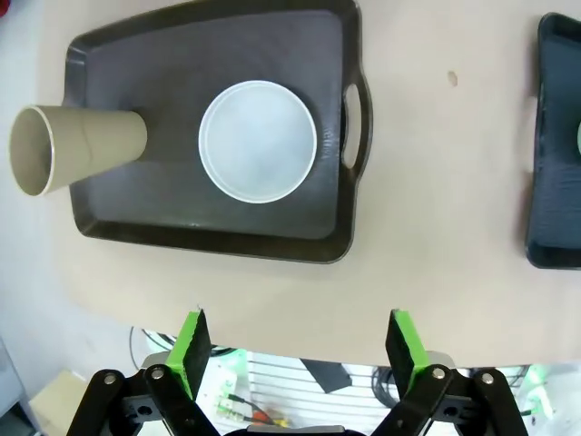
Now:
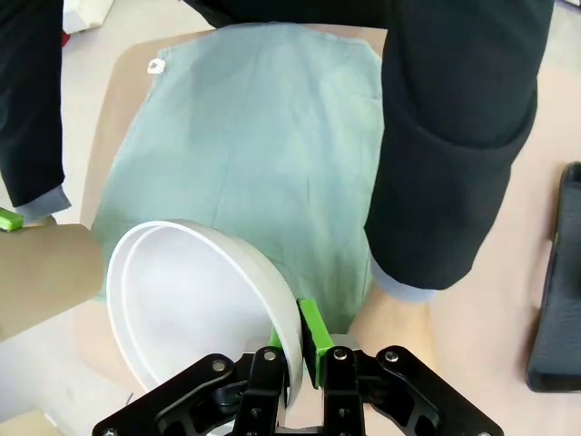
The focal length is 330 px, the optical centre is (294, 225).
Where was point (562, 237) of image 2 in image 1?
[547, 94]
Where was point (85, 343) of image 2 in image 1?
[74, 286]
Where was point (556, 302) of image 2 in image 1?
[551, 167]
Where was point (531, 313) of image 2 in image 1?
[523, 178]
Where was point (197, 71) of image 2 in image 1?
out of view
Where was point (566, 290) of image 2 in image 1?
[561, 153]
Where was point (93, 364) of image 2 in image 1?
[85, 305]
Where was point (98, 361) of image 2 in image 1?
[89, 301]
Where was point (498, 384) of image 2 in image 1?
[497, 259]
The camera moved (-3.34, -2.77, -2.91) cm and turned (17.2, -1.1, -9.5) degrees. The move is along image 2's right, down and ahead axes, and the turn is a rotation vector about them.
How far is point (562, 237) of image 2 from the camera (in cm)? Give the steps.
Match in image 1: (547, 94)
Lens distortion: too large to triangulate
Depth by eye ~ 31.2 cm
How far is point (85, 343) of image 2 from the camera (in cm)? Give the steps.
Match in image 1: (74, 286)
Lens distortion: too large to triangulate
Depth by eye ~ 48.7 cm
